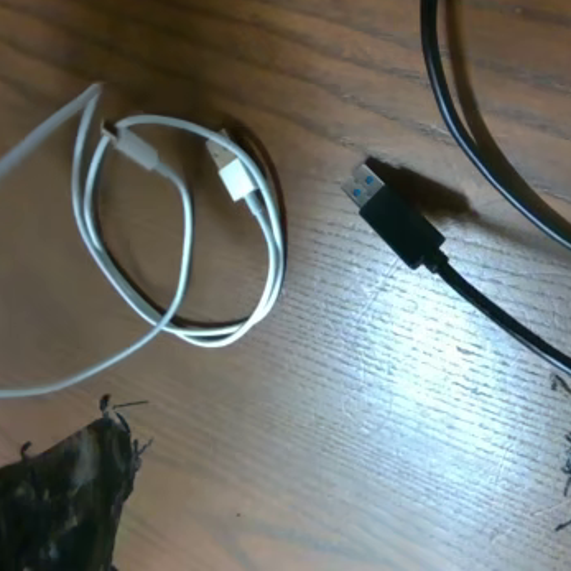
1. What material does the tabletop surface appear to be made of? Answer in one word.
Wood
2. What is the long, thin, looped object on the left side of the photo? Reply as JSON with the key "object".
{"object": "cable"}
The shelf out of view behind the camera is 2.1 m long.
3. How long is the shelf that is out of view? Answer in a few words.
2.1 m long
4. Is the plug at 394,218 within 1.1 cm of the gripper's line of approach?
no
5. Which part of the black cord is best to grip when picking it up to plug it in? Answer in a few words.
The black plastic connector housing
